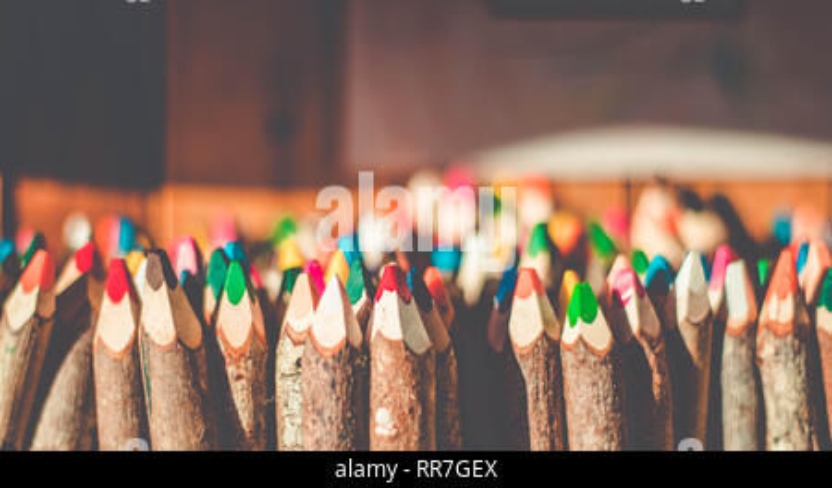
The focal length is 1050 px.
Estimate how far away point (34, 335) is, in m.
0.228
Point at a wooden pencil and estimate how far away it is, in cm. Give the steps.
Position in the image: (71, 361)
Edge pixels: (58, 450), (89, 243)
Span in the image = sqrt((89 - 58)^2 + (450 - 243)^2) = 209 px
Real span ≈ 4.6 cm
Distance from the camera = focal length * real span / span in the image = 1050 * 4.6 / 209 = 23.1 cm
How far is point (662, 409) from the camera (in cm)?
22.7
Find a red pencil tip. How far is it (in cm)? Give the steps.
Position in the image: (784, 276)
Edge pixels: (779, 298), (788, 248)
Span in the image = sqrt((788 - 779)^2 + (298 - 248)^2) = 51 px
Real span ≈ 1.1 cm
Distance from the camera = focal length * real span / span in the image = 1050 * 1.1 / 51 = 22.6 cm
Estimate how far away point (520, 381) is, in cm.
22.7
